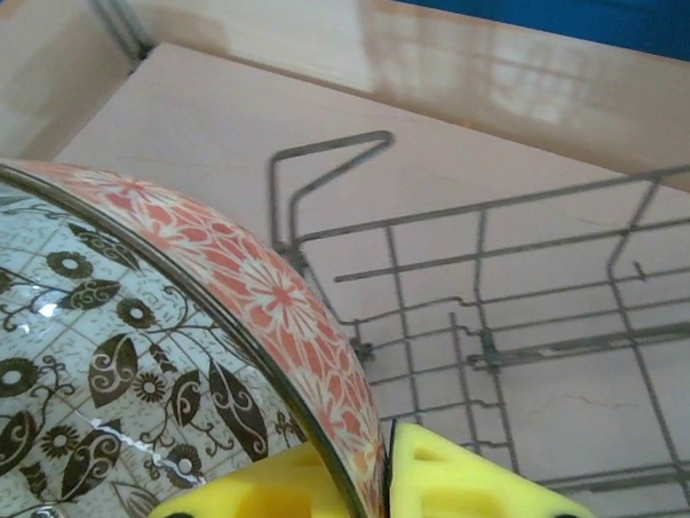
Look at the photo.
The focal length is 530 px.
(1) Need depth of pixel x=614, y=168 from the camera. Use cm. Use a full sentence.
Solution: Relative to the camera, pixel x=614, y=168 sits at a depth of 51.1 centimetres.
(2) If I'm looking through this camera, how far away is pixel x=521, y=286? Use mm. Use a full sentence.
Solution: Pixel x=521, y=286 lies at roughly 462 millimetres from the camera.
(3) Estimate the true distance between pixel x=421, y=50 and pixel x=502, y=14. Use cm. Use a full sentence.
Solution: Between pixel x=421, y=50 and pixel x=502, y=14, the distance is 9.9 centimetres.
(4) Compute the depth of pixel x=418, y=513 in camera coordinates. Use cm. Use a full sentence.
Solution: The distance between the lens and pixel x=418, y=513 is 6.4 centimetres.
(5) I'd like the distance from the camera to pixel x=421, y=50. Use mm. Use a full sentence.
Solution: The z-distance from the camera to pixel x=421, y=50 is 523 millimetres.
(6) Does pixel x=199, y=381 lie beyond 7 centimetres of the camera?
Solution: Yes
